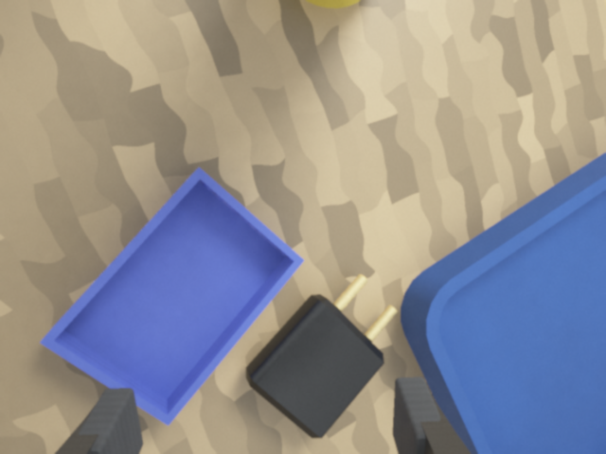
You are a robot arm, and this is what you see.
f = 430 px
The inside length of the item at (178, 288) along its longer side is 66 millimeters.
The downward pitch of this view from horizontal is 71 degrees.
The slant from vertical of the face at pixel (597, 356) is 90 degrees.
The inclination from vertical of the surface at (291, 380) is 90 degrees.
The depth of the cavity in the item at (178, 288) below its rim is 11 millimeters.
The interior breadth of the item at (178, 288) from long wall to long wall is 43 millimeters.
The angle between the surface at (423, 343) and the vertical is 0 degrees.
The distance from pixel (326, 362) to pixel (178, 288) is 60 millimeters.
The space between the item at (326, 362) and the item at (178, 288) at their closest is 13 millimeters.
